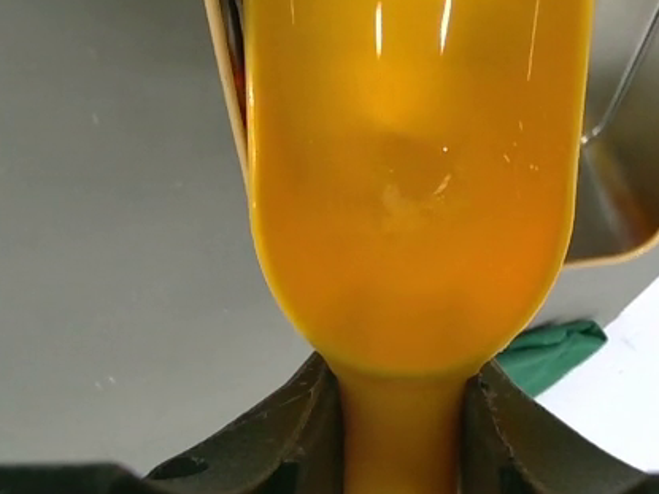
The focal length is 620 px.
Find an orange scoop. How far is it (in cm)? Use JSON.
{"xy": [418, 8], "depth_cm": 9.5}
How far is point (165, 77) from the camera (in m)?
0.155
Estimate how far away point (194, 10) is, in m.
0.144
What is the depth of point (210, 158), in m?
0.183
